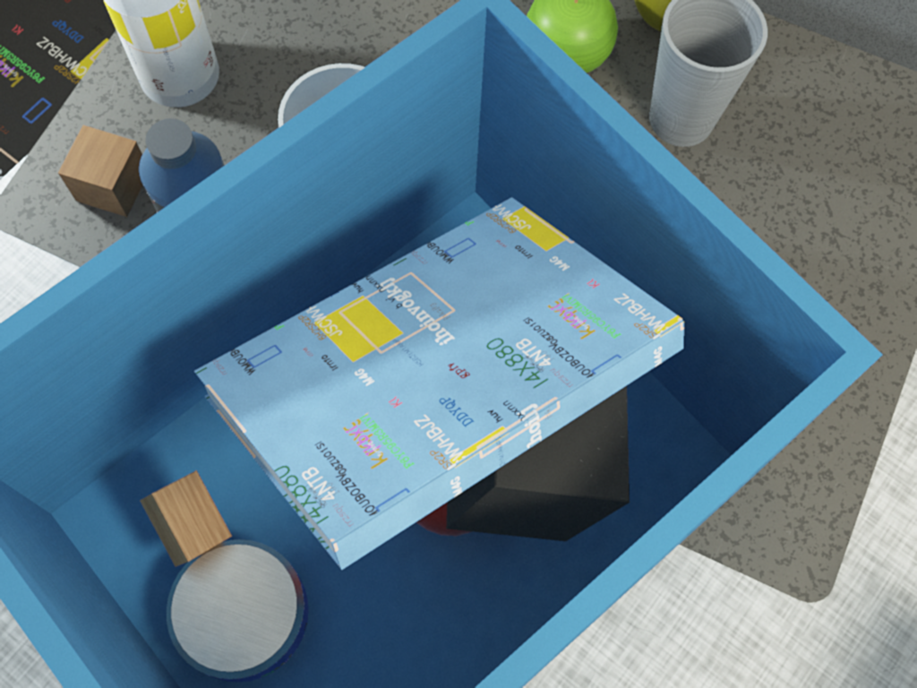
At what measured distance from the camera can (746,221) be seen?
83.6 centimetres

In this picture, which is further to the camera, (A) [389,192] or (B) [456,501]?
(A) [389,192]

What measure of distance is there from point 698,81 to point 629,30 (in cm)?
15.2

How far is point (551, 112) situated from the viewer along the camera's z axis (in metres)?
0.655

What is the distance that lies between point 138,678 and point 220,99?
0.454 meters

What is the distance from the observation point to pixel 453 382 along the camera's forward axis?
1.868 feet

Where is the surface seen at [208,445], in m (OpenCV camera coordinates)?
(-0.171, 0.069, 0.765)

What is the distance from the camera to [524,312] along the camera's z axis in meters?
0.600

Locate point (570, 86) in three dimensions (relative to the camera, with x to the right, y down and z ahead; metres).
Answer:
(0.062, -0.142, 0.617)

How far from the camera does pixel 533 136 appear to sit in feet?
2.282

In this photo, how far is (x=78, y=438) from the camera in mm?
689

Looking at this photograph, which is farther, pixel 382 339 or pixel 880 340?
pixel 880 340

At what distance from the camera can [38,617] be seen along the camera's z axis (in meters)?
0.511

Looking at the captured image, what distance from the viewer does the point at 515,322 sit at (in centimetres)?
59.5

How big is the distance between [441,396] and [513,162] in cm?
23.9

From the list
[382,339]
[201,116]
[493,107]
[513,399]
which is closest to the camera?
[513,399]

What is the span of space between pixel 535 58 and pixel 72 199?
1.287 feet
